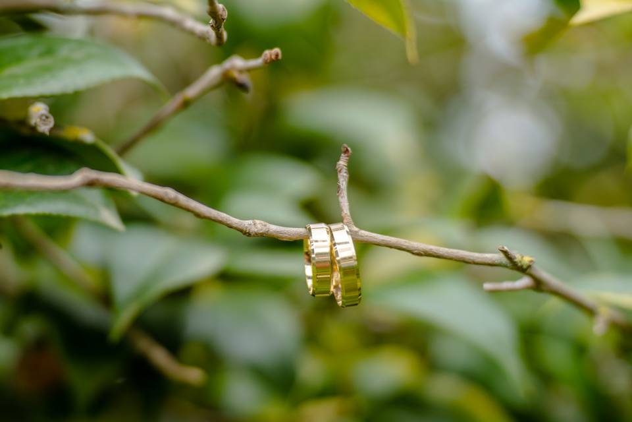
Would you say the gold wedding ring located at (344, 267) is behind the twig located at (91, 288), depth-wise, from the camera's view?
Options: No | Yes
No

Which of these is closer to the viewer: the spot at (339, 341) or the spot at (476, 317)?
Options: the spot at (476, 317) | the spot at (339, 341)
the spot at (476, 317)

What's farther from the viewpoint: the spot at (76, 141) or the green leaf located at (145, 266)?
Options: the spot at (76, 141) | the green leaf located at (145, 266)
the green leaf located at (145, 266)

